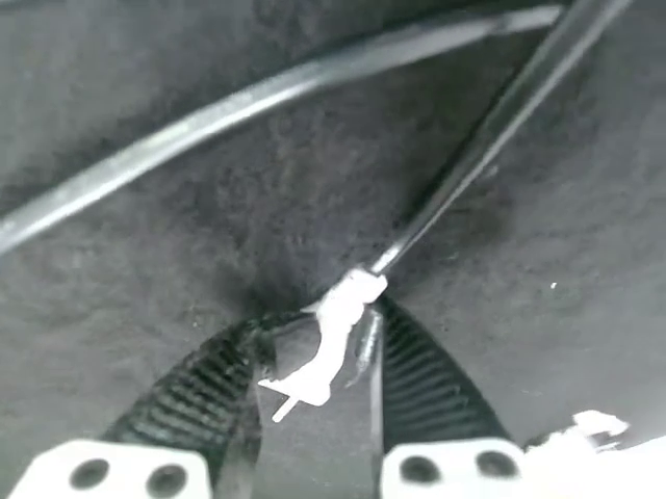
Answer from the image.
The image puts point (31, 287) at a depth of 10.5 cm.
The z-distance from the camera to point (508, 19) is 8.0 cm.
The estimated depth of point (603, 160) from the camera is 10.5 cm.
